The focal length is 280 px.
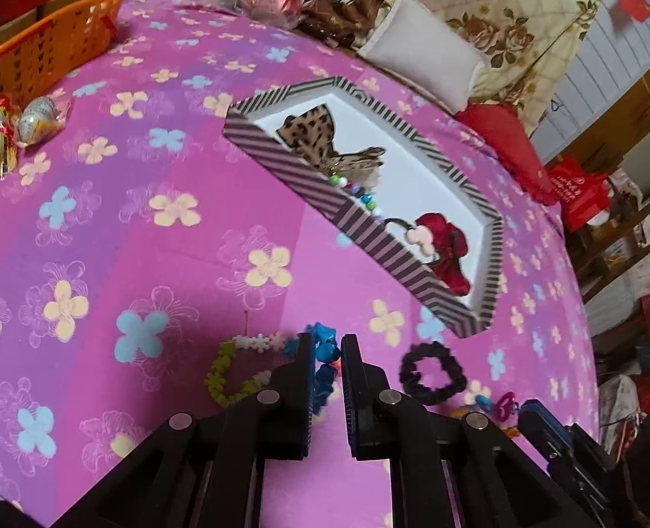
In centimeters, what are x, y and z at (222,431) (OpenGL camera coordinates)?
(-2.9, -4.6, -6.5)

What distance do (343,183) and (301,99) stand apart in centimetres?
16.1

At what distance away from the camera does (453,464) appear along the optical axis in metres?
0.059

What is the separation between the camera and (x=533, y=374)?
0.302 m

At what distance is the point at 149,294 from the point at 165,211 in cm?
6.9

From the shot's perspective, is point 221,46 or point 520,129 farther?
point 520,129

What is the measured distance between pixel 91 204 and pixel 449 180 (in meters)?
0.438

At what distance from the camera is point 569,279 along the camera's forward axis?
1.861 feet

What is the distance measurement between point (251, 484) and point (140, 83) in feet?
1.328

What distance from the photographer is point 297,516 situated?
0.131 meters

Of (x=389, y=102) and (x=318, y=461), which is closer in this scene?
(x=318, y=461)

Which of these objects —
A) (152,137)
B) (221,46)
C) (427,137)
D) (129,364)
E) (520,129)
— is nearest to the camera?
(129,364)

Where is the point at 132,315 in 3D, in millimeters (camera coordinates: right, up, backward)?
(-125, -32, -152)

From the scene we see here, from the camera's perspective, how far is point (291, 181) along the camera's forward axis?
251 millimetres

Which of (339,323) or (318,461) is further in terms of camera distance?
(339,323)

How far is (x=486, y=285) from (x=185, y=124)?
37.3 cm

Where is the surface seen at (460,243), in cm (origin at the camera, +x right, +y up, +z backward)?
(16.1, 2.6, -31.2)

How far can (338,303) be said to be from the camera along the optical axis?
0.732 ft

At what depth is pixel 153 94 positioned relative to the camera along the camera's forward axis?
0.233 meters

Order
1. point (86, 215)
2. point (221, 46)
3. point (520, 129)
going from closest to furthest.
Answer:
point (86, 215) < point (221, 46) < point (520, 129)

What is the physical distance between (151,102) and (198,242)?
190 mm

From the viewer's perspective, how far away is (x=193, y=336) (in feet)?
0.540

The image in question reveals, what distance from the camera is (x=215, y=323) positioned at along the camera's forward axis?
175mm
